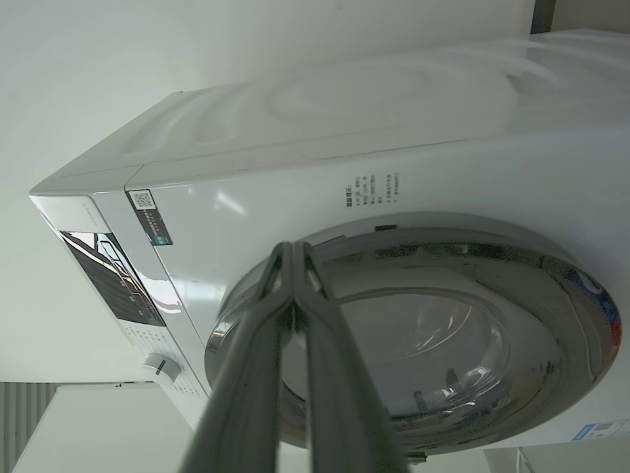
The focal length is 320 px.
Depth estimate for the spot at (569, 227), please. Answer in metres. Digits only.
0.327
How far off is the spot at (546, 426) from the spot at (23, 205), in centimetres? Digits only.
148.7
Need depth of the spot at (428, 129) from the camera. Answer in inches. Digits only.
12.3
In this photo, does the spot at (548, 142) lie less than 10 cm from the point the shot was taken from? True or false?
false
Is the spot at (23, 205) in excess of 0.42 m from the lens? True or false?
true
